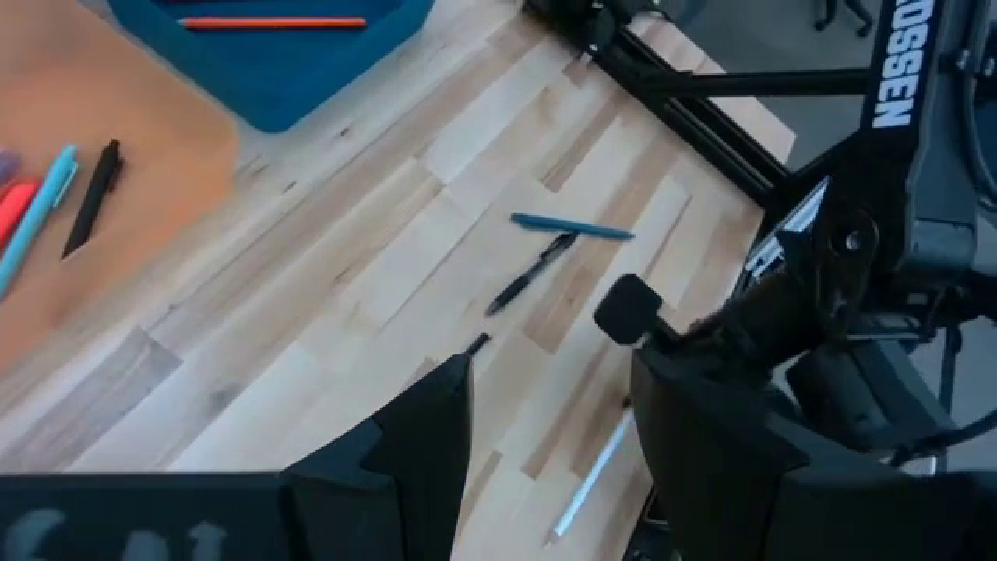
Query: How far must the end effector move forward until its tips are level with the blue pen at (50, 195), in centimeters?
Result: Estimated 25.1 centimeters.
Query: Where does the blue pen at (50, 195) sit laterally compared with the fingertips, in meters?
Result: It comes to 0.327 meters left.
